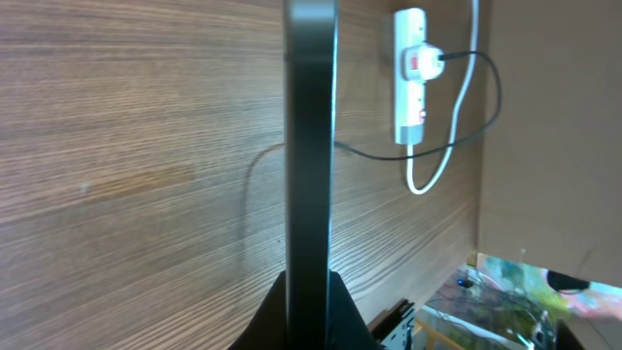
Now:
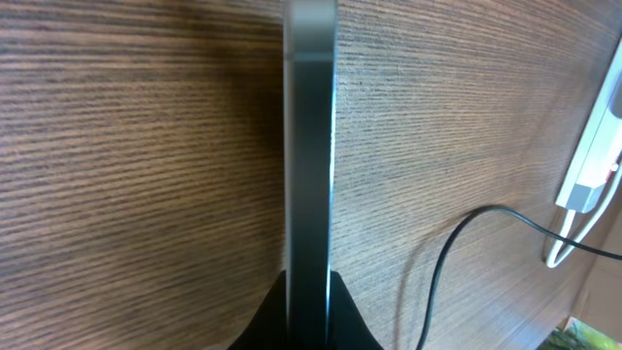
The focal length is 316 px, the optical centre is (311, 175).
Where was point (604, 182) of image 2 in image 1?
[419, 123]
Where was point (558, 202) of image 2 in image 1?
[397, 141]
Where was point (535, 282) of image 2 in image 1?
[410, 207]
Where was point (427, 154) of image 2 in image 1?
[263, 98]
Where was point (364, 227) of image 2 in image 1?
[233, 136]
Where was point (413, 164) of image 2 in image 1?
[255, 104]
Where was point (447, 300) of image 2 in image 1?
hidden
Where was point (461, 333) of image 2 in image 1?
[346, 234]
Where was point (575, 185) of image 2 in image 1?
[401, 127]
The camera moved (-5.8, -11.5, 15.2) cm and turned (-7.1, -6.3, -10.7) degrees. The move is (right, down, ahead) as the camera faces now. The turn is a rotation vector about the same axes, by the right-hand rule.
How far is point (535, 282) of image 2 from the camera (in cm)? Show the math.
In image 1: (410, 207)
Lens distortion: small
Corrected for the turn = (410, 207) rotated by (7.1, 6.3, 10.7) degrees = (444, 190)
Parallax in y = 190 - 282 = -92 px
Pixels from centre = 190 - 175 = 15 px
Depth = (focal length × move down - pixels from centre × move ahead) / parallax = (316 × (-11.5) - 15 × 15.2) / (-92) = (-3634 - 228) / (-92) = -3862 / (-92) = 42.0 cm
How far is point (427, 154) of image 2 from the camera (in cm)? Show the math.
In image 1: (263, 98)
Lens distortion: small
Corrected for the turn = (263, 98) rotated by (7.1, 6.3, 10.7) degrees = (316, 51)
Parallax in x = 316 - 427 = -111 px
Pixels from centre = 316 - 311 = 5 px
Depth = (focal length × move right - pixels from centre × move ahead) / parallax = (316 × (-5.8) - 5 × 15.2) / (-111) = (-1832.8 - 76) / (-111) = -1908.8 / (-111) = 17.2 cm
